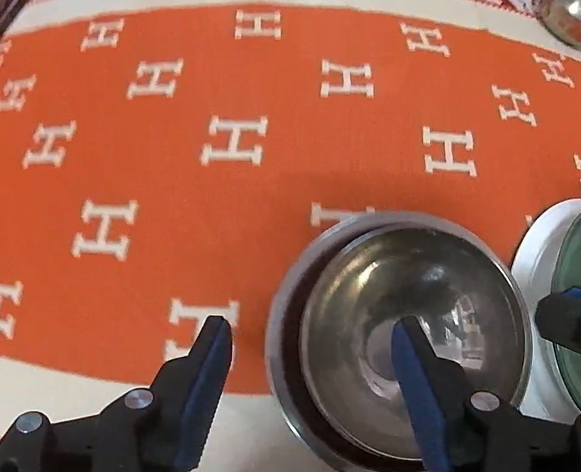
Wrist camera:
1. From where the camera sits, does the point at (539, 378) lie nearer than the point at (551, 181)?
yes
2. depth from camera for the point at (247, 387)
Around 227 mm.
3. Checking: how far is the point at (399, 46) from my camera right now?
The depth is 344 mm.
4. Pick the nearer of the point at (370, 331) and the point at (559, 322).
Looks like the point at (559, 322).
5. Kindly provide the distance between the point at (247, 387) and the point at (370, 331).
Best guess: 90 mm.
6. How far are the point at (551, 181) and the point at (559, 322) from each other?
approx 238 mm
